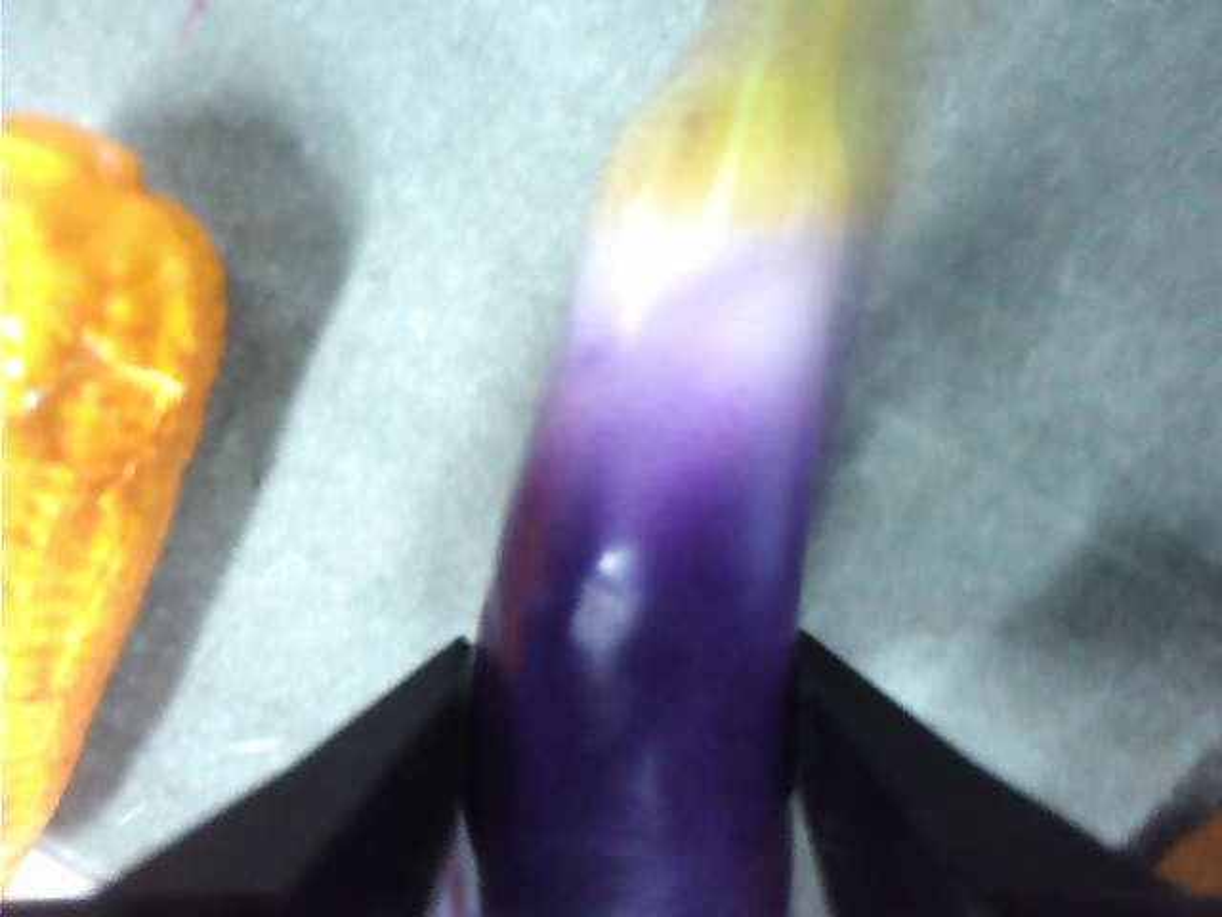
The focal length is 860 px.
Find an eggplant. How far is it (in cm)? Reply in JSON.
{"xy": [650, 631], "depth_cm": 9.2}
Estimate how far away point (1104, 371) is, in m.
0.12
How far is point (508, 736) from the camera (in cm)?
9.7
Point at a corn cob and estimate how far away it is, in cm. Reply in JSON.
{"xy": [77, 442], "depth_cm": 10.8}
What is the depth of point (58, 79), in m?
0.13
